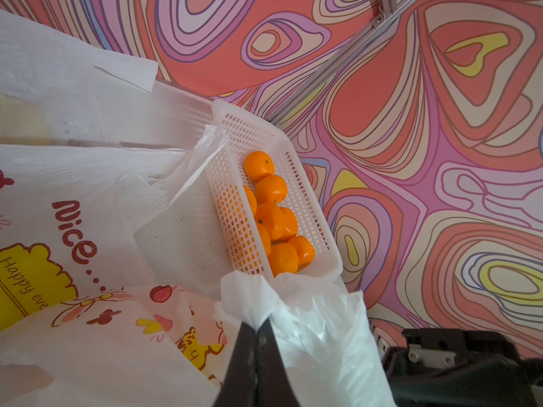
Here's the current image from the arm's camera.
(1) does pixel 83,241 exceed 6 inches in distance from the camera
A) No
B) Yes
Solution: B
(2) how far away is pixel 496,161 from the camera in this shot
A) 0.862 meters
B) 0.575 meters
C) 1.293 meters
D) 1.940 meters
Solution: B
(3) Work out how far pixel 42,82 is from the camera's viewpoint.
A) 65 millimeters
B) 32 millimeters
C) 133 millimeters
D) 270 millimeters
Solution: D
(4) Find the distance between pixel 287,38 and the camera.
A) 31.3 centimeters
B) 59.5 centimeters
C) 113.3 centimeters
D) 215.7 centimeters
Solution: B
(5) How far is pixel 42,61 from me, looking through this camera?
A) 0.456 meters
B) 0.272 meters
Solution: B
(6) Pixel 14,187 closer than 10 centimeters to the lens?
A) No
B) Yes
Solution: A
